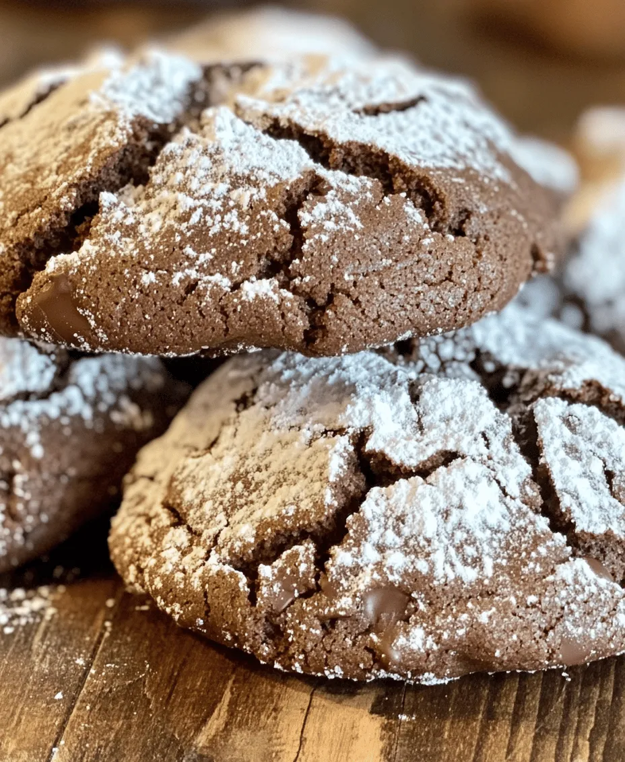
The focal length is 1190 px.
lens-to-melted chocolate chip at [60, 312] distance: 14.2 cm
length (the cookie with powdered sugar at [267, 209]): 6.8 cm
